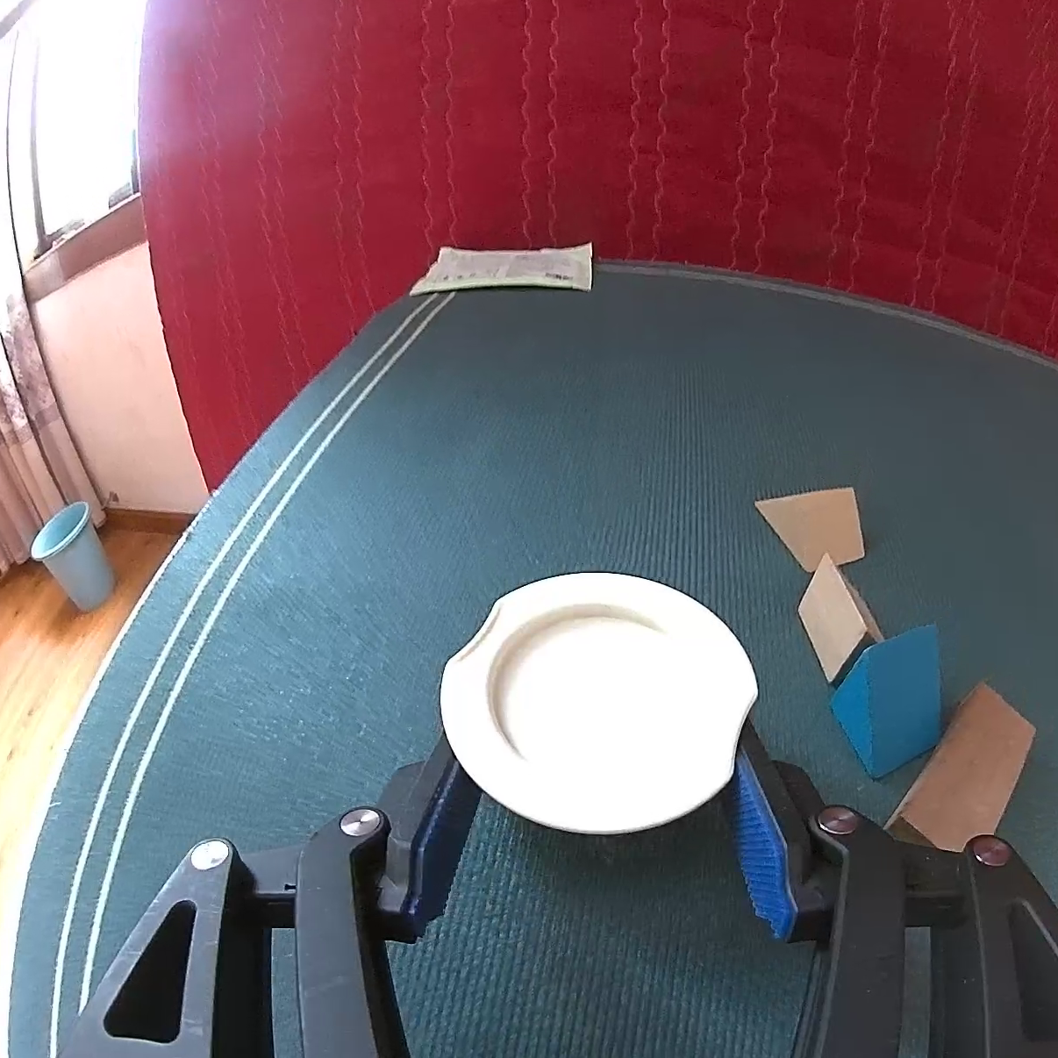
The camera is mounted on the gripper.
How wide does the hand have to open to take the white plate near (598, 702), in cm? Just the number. 6.2
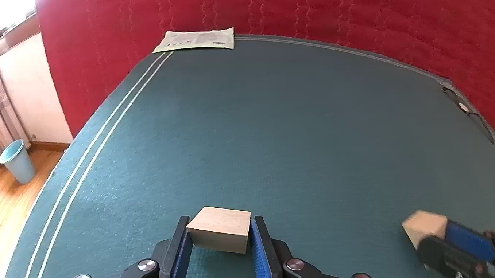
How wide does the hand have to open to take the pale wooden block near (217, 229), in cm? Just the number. 3.0
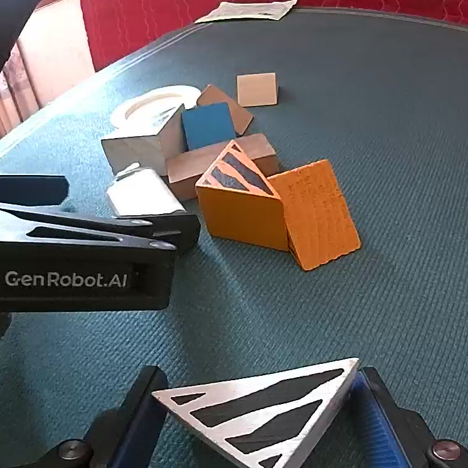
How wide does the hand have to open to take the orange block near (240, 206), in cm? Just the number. 4.6
